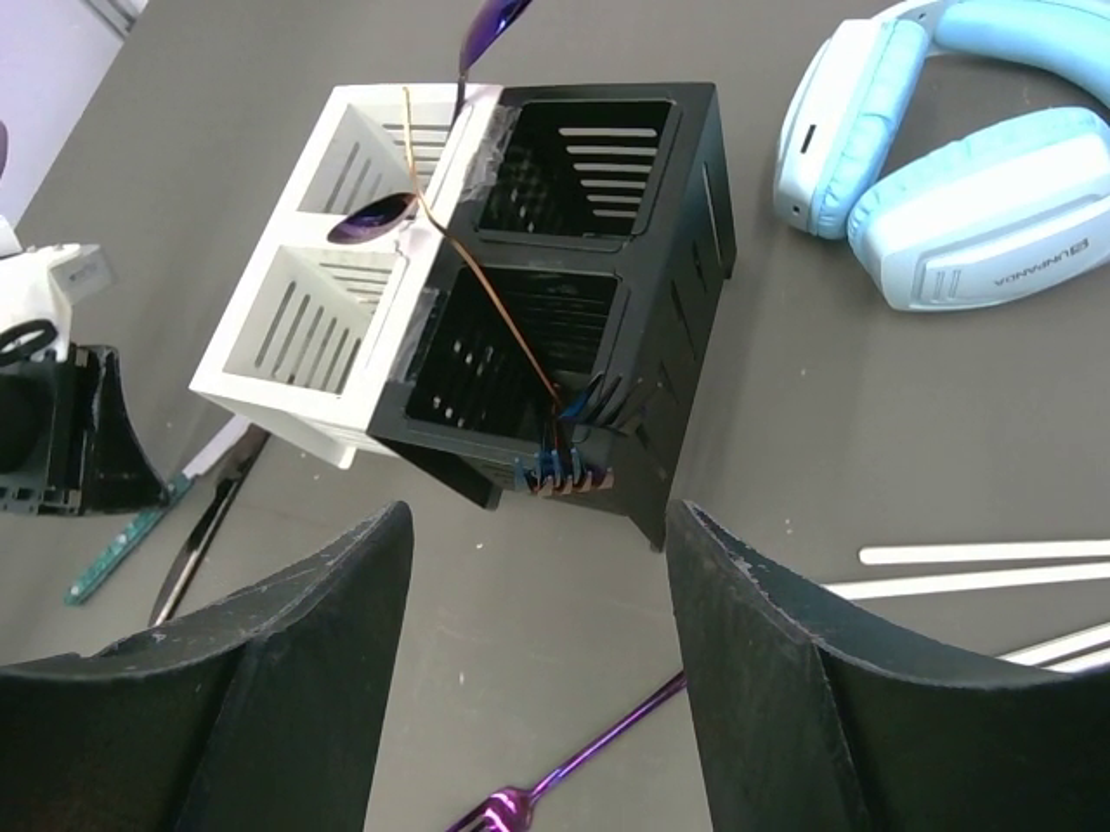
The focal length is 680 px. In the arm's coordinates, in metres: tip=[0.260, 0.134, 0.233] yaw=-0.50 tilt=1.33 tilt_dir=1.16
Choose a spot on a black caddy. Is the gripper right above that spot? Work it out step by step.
Black caddy: pixel (685, 260)
Where the gripper would land: (679, 643)
Gap right in the image ≈ 0.029 m
Gap up in the image ≈ 0.151 m
Image right, in the arm's axes = (cos(yaw), sin(yaw)) = (cos(-0.50), sin(-0.50)) = (0.878, -0.479)
Image up, in the arm's axes = (-sin(yaw), cos(yaw)) = (0.479, 0.878)
Move = gap right × image right + gap up × image up = 0.029 × (0.878, -0.479) + 0.151 × (0.479, 0.878) = (0.098, 0.119) m
Target = tip + move = (0.260, 0.134) + (0.098, 0.119) = (0.358, 0.253) m
Length of the move = √(0.098² + 0.119²) = 0.154 m
Lined up (within 0.02 m)? 0.154 ≥ 0.02, so no
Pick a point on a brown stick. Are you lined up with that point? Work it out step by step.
Brown stick: pixel (491, 288)
Where the gripper would land: (679, 643)
Gap right in the image ≈ -0.059 m
Gap up in the image ≈ 0.145 m
Image right, in the arm's axes = (cos(yaw), sin(yaw)) = (cos(-0.50), sin(-0.50)) = (0.878, -0.479)
Image up, in the arm's axes = (-sin(yaw), cos(yaw)) = (0.479, 0.878)
Move = gap right × image right + gap up × image up = -0.059 × (0.878, -0.479) + 0.145 × (0.479, 0.878) = (0.018, 0.156) m
Target = tip + move = (0.260, 0.134) + (0.018, 0.156) = (0.278, 0.290) m
Length of the move = √(0.018² + 0.156²) = 0.157 m
Lined up (within 0.02 m)? 0.157 ≥ 0.02, so no
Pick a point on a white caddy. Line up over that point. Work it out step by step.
White caddy: pixel (311, 304)
Where the gripper would land: (679, 643)
Gap right in the image ≈ -0.171 m
Gap up in the image ≈ 0.170 m
Image right, in the arm's axes = (cos(yaw), sin(yaw)) = (cos(-0.50), sin(-0.50)) = (0.878, -0.479)
Image up, in the arm's axes = (-sin(yaw), cos(yaw)) = (0.479, 0.878)
Move = gap right × image right + gap up × image up = -0.171 × (0.878, -0.479) + 0.170 × (0.479, 0.878) = (-0.069, 0.231) m
Target = tip + move = (0.260, 0.134) + (-0.069, 0.231) = (0.191, 0.365) m
Length of the move = √((-0.069)² + 0.231²) = 0.241 m
Already lined up (within 0.02 m)? 0.241 ≥ 0.02, so no
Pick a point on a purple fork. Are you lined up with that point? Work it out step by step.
Purple fork: pixel (505, 808)
Where the gripper would land: (679, 643)
Gap right in the image ≈ -0.090 m
Gap up in the image ≈ -0.075 m
Image right, in the arm's axes = (cos(yaw), sin(yaw)) = (cos(-0.50), sin(-0.50)) = (0.878, -0.479)
Image up, in the arm's axes = (-sin(yaw), cos(yaw)) = (0.479, 0.878)
Move = gap right × image right + gap up × image up = -0.090 × (0.878, -0.479) + (-0.075) × (0.479, 0.878) = (-0.115, -0.023) m
Target = tip + move = (0.260, 0.134) + (-0.115, -0.023) = (0.145, 0.111) m
Length of the move = √((-0.115)² + (-0.023)²) = 0.117 m
Lined up (within 0.02 m)? 0.117 ≥ 0.02, so no
